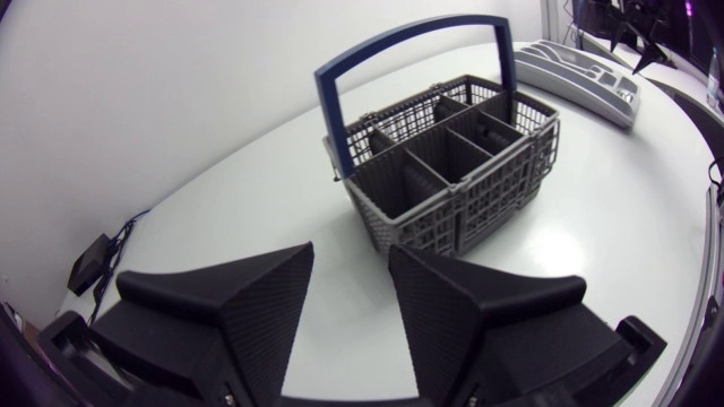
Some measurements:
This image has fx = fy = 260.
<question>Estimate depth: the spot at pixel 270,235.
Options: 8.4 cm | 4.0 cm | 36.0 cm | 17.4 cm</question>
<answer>36.0 cm</answer>
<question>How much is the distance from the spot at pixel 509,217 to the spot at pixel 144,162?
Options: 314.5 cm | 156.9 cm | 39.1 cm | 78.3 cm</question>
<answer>78.3 cm</answer>
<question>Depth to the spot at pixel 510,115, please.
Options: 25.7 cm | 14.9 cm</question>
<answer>25.7 cm</answer>
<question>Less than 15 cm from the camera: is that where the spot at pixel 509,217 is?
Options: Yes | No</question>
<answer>No</answer>
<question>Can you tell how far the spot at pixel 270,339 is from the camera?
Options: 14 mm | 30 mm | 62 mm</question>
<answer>62 mm</answer>
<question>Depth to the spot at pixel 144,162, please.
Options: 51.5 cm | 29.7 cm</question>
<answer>51.5 cm</answer>
